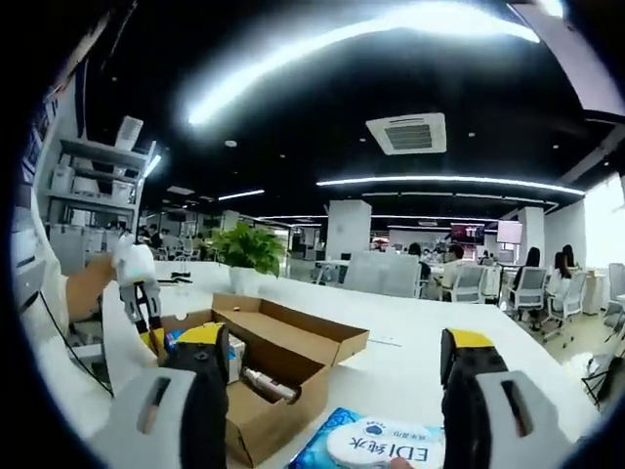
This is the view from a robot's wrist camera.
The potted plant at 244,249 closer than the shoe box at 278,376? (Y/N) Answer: N
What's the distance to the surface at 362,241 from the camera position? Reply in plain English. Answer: Maybe 517.6 centimetres.
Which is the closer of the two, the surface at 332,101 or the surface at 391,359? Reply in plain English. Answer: The closer one is the surface at 391,359.
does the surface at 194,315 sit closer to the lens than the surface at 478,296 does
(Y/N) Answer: Y
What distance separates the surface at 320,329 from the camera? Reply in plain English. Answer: Its depth is about 41.3 centimetres.
